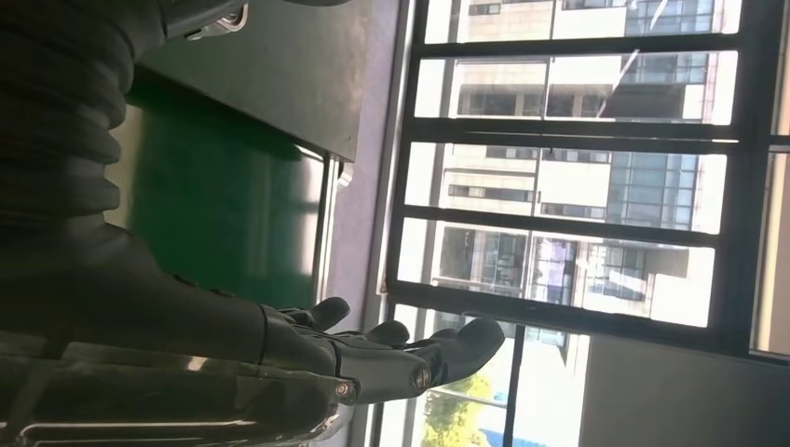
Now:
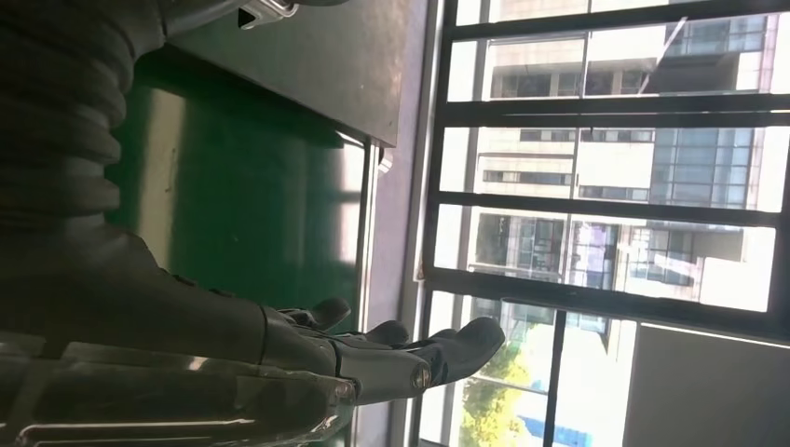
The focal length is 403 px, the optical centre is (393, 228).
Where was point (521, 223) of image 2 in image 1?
[485, 238]
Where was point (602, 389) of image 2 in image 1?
[559, 402]
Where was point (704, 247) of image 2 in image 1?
[655, 264]
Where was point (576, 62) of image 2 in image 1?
[539, 85]
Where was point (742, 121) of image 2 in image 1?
[688, 148]
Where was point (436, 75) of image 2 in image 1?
[404, 91]
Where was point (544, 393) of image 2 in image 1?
[503, 406]
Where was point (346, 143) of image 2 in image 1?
[305, 157]
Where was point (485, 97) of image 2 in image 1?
[452, 114]
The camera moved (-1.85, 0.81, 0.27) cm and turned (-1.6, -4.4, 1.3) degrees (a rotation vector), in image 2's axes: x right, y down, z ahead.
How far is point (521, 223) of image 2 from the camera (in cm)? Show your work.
In image 1: (485, 238)
Lens distortion: small
Corrected for the turn = (485, 238) rotated by (1.6, 4.4, -1.3) degrees = (518, 224)
Parallax in x = 518 - 521 = -3 px, too small to triangulate
Depth by eye ≈ 252.4 cm
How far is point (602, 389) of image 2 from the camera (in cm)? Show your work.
In image 1: (559, 402)
Lens distortion: small
Corrected for the turn = (559, 402) rotated by (1.6, 4.4, -1.3) degrees = (598, 391)
Parallax in x = 598 - 602 = -4 px, too small to triangulate
Depth by eye ≈ 226.4 cm
